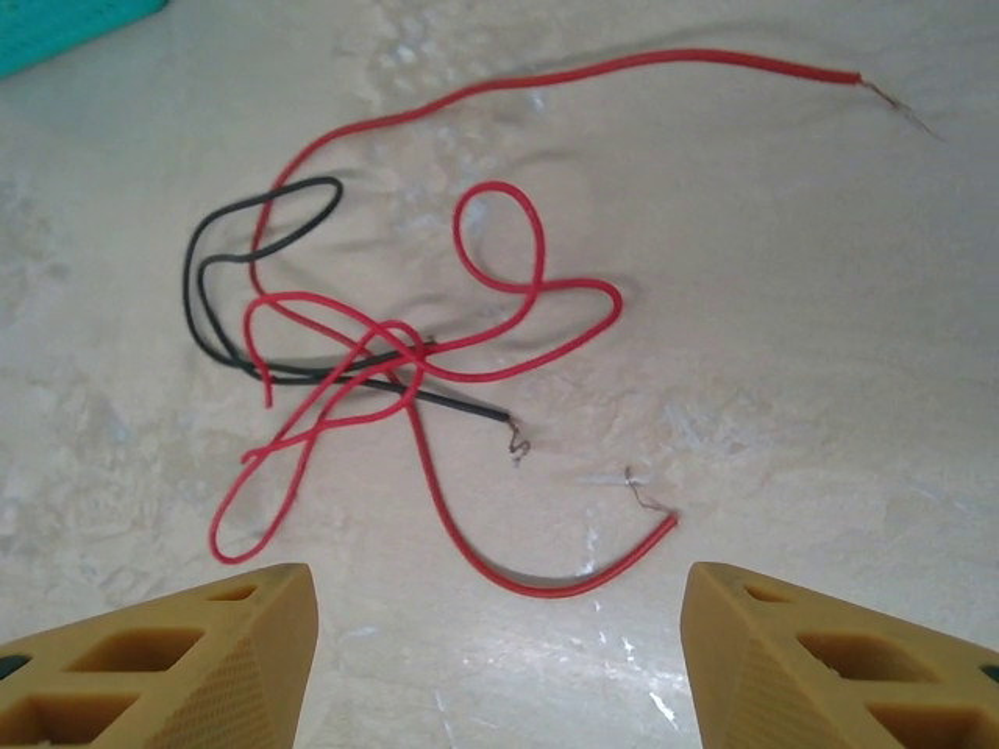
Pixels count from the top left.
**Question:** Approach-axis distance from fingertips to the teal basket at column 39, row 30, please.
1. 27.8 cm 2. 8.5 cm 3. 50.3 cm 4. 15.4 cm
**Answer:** 1

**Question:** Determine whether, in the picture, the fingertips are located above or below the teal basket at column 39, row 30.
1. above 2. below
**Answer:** 2

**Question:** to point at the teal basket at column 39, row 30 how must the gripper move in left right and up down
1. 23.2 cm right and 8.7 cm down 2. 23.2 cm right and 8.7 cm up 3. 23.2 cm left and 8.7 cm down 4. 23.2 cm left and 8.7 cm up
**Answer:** 4

